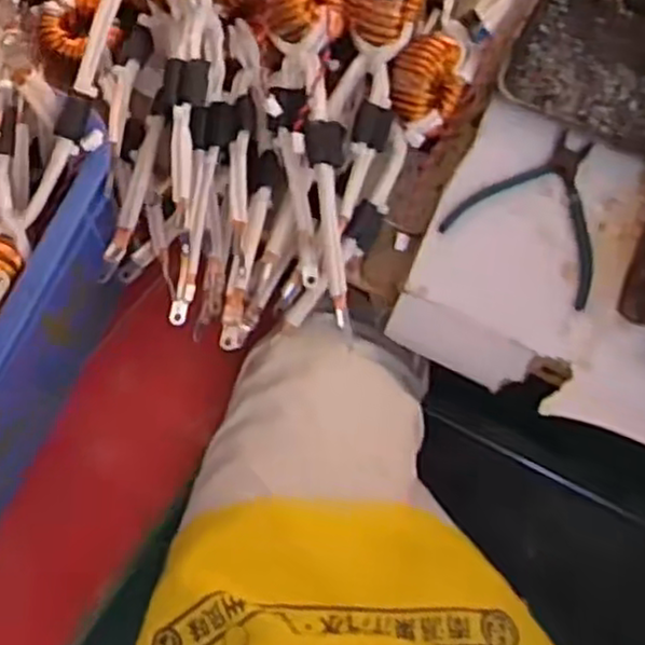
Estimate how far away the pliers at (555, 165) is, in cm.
63.1
